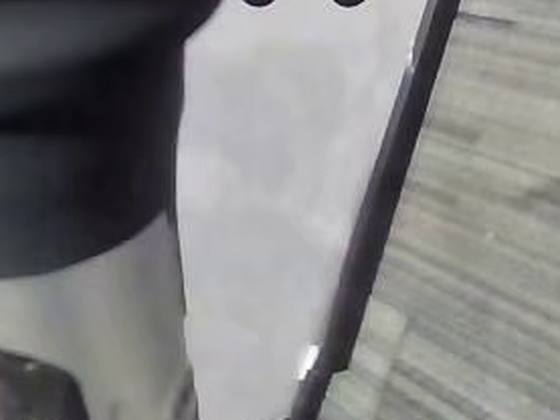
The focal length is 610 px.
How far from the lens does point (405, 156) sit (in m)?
0.714

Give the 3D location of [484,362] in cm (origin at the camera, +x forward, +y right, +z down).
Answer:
(64.1, 20.7, 15.4)

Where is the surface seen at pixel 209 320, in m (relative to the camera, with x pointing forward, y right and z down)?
(0.556, -0.064, 0.097)

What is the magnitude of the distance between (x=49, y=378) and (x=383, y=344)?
2.216 ft

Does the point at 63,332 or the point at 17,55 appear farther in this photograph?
the point at 63,332

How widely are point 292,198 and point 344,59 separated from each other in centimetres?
14.5

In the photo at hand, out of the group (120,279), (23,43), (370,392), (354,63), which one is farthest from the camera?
(370,392)

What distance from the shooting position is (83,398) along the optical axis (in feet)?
0.245

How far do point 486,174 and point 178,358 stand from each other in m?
0.618

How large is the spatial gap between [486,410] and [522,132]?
286mm

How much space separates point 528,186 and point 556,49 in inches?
5.70

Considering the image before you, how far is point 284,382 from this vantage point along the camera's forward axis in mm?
678

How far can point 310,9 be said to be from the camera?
524 mm

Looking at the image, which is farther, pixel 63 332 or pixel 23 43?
pixel 63 332

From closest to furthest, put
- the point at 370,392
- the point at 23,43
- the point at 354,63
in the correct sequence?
the point at 23,43
the point at 354,63
the point at 370,392

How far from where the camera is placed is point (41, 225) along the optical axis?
0.061 m

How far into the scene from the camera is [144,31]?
0.052m

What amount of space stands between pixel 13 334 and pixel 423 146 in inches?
26.40

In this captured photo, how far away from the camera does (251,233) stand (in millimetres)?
562

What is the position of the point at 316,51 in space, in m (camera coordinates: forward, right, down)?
(0.549, 0.033, -0.147)

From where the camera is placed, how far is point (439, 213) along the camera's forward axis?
68.3 cm

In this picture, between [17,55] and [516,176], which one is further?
[516,176]

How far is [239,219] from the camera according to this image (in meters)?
0.544
